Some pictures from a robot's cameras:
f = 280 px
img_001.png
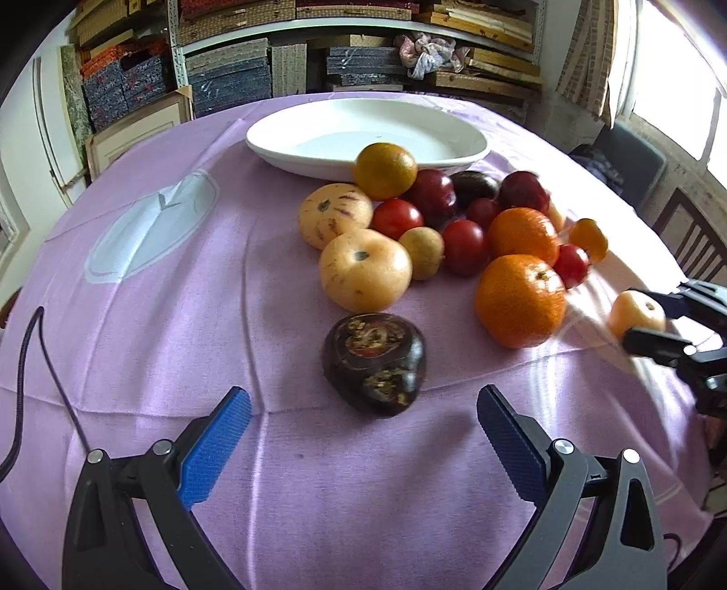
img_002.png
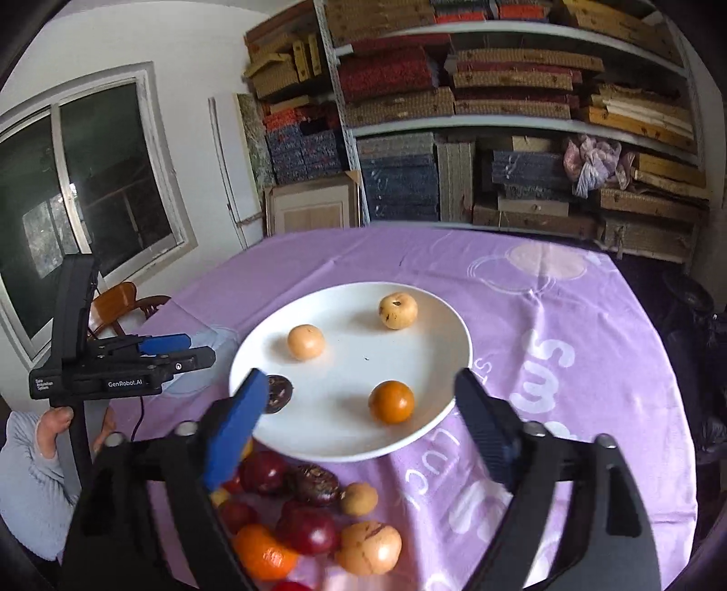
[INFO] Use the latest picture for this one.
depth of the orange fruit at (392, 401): 21 cm
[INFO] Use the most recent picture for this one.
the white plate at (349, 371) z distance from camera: 29 cm
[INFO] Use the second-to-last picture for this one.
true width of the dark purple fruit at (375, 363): 4 cm
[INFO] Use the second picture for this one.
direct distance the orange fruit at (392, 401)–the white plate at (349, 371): 9 cm
